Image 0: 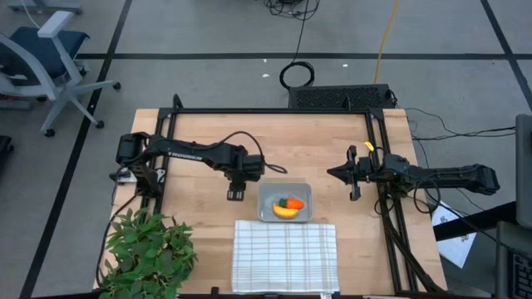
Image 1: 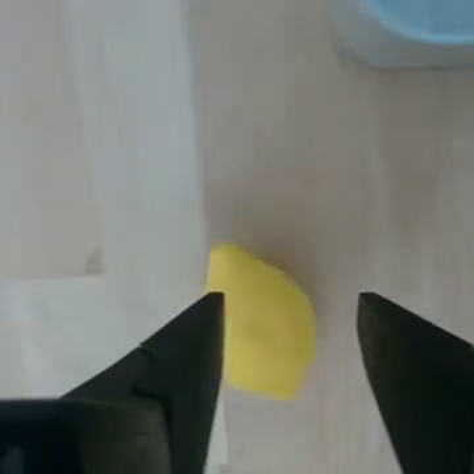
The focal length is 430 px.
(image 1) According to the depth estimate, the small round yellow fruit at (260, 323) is 162 mm from the camera.
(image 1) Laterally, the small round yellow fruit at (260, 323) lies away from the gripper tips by 9 mm left.
